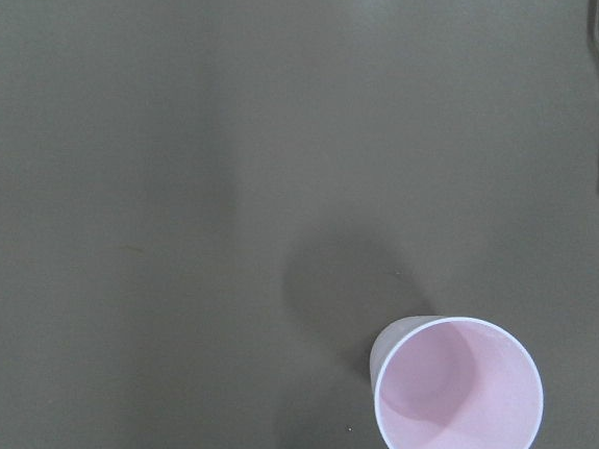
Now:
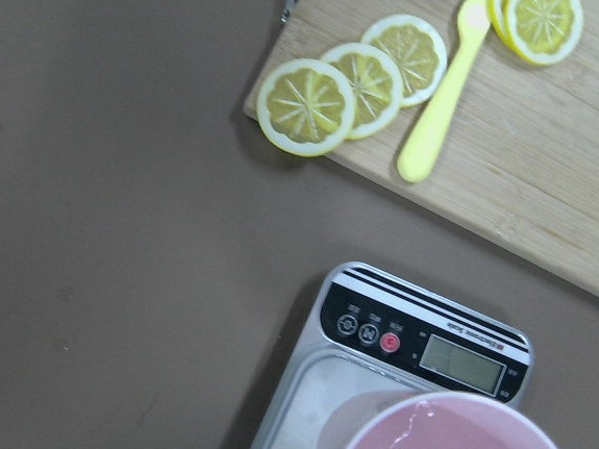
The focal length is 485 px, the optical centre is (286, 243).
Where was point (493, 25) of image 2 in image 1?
out of view
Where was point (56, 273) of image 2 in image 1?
hidden
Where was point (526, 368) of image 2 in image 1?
out of view
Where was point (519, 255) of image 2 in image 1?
out of view
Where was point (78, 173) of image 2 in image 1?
[499, 301]
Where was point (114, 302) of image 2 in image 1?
[573, 409]
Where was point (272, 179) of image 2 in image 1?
out of view
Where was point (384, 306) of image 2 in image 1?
out of view
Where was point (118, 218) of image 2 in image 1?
[549, 330]
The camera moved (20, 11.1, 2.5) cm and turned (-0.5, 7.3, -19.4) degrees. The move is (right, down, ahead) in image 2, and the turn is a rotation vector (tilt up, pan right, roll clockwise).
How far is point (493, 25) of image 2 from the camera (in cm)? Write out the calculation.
Match in image 1: out of view, so can't triangulate
Estimated depth ≈ 31.3 cm
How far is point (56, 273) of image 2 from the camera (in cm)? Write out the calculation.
Match in image 1: hidden, so can't triangulate
Estimated depth ≈ 29.1 cm
